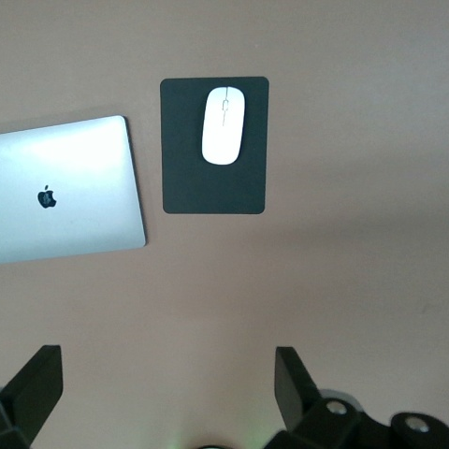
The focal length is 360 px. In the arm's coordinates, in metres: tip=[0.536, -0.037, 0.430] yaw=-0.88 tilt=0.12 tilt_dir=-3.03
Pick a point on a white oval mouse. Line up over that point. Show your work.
White oval mouse: at (223, 125)
Spot straight below the gripper: (202, 215)
Error right in the image ~ 0.032 m
Error up in the image ~ 0.138 m
Image right, in the arm's axes = (cos(yaw), sin(yaw)) = (cos(-0.88), sin(-0.88)) = (0.637, -0.771)
Image up, in the arm's axes = (-sin(yaw), cos(yaw)) = (0.771, 0.637)
Move = error right * image right + error up * image up = 0.032 * (0.637, -0.771) + 0.138 * (0.771, 0.637) = (0.127, 0.063) m
Goal = tip + move = (0.536, -0.037) + (0.127, 0.063) = (0.663, 0.026) m
Length of the move = sqrt(0.127**2 + 0.063**2) = 0.142 m
Lined up to begin with (within 0.02 m)? 0.142 >= 0.02, so no
